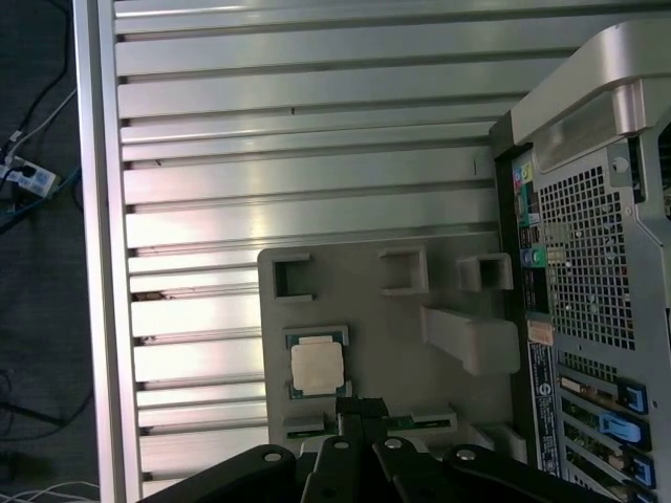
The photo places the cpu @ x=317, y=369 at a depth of 34.7 centimeters.
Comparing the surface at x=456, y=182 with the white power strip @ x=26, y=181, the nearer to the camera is the surface at x=456, y=182.
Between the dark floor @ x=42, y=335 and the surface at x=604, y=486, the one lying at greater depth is the dark floor @ x=42, y=335.
